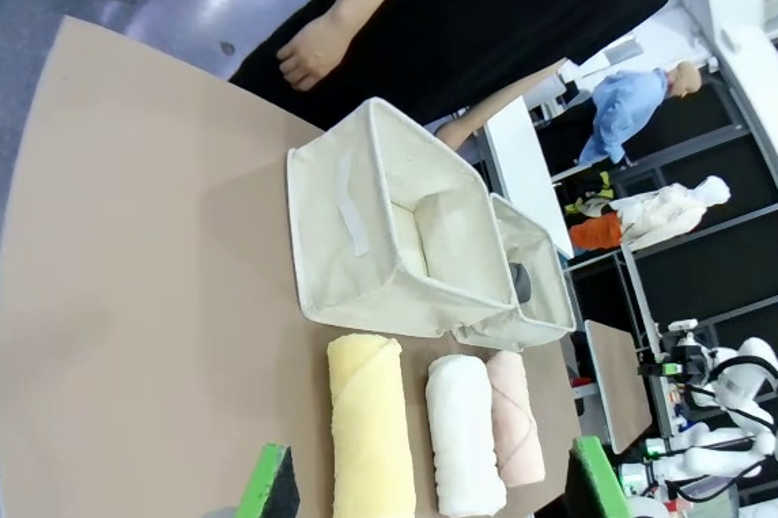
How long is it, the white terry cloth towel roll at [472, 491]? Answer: 0.204m
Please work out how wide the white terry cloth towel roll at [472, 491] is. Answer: 0.078m
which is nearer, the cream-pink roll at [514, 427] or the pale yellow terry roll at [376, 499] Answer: the pale yellow terry roll
